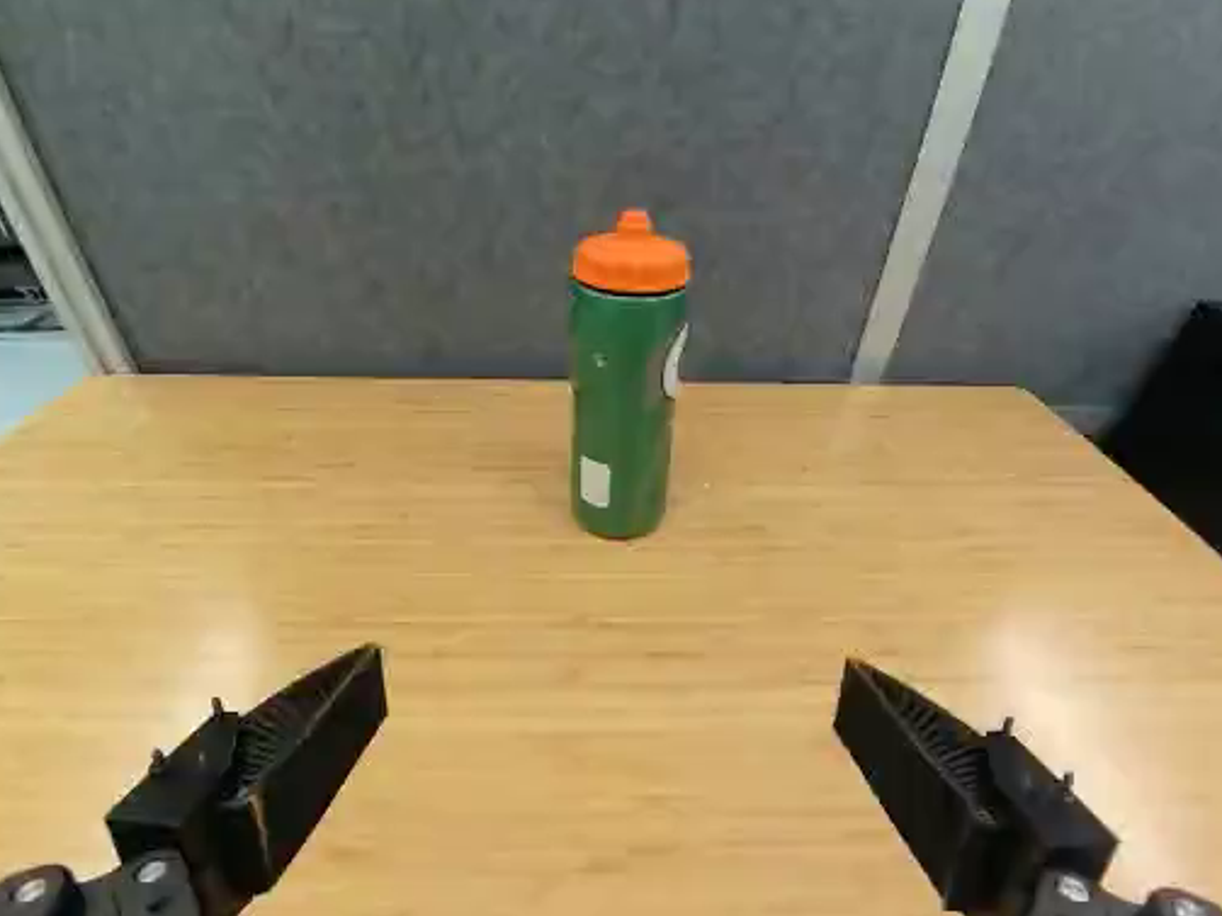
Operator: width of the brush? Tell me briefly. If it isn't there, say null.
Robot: null
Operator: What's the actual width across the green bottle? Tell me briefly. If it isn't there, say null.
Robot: Around 69 mm across.
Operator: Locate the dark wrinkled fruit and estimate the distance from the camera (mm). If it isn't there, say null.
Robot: null
